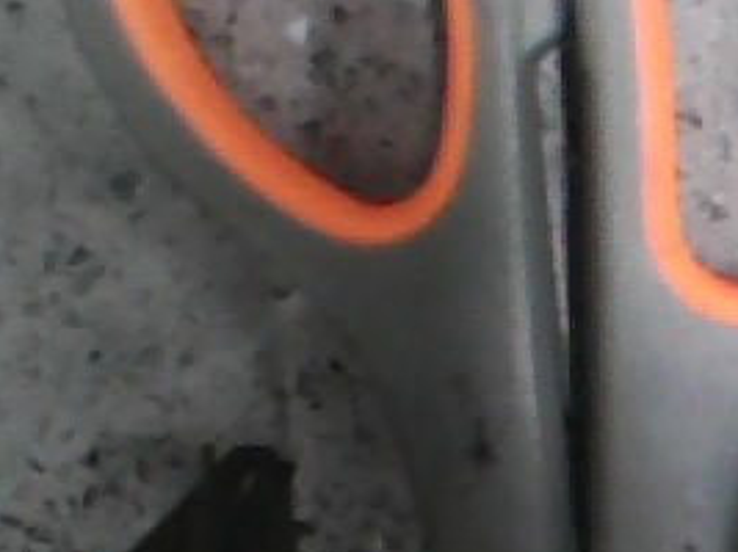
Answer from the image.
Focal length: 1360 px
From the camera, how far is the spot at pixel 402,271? 4.9 in.
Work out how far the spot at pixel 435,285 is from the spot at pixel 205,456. 1.2 in.
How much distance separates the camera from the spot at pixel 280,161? 5.0 in.
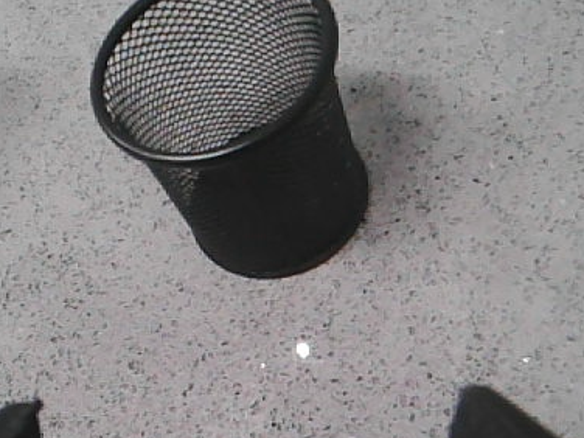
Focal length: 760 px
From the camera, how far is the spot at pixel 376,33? 14.9 in.
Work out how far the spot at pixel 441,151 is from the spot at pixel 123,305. 6.1 in.
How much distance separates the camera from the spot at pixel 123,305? 13.1 in.
